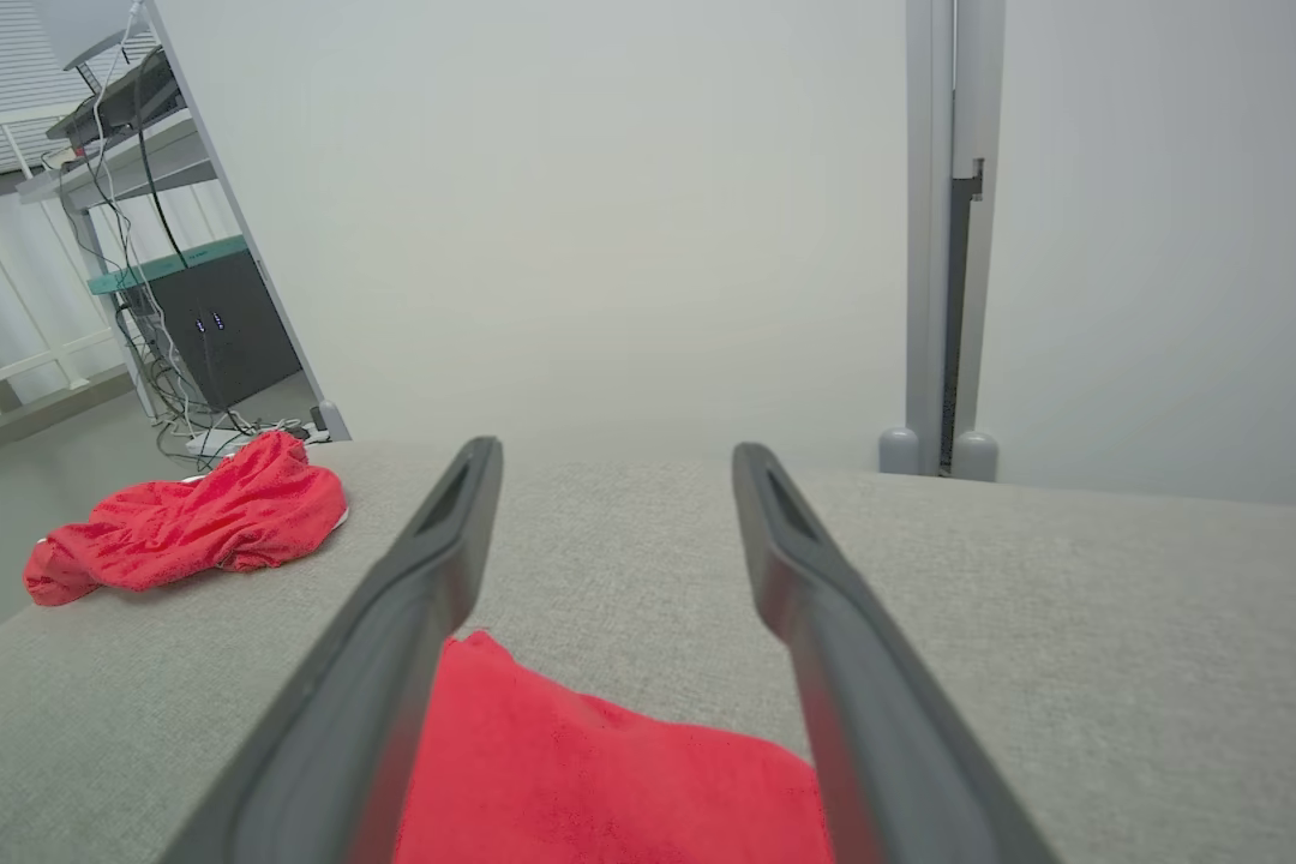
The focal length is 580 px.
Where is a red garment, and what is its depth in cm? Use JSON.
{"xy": [239, 520], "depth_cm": 39.6}
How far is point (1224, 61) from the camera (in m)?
0.371
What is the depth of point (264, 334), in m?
2.005
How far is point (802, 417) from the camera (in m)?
0.653
